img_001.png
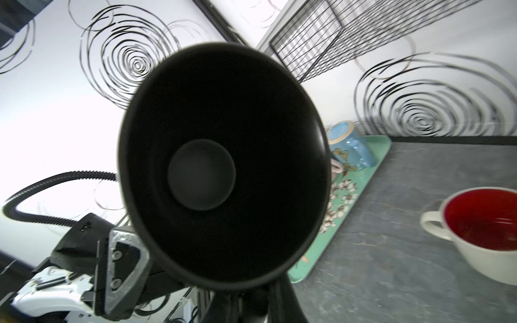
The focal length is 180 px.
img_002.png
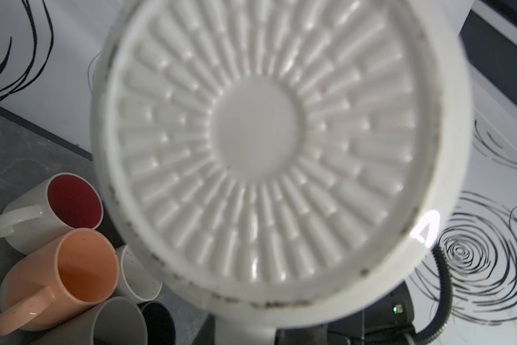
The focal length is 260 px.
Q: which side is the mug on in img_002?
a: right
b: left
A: b: left
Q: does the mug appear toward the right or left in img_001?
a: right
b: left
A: a: right
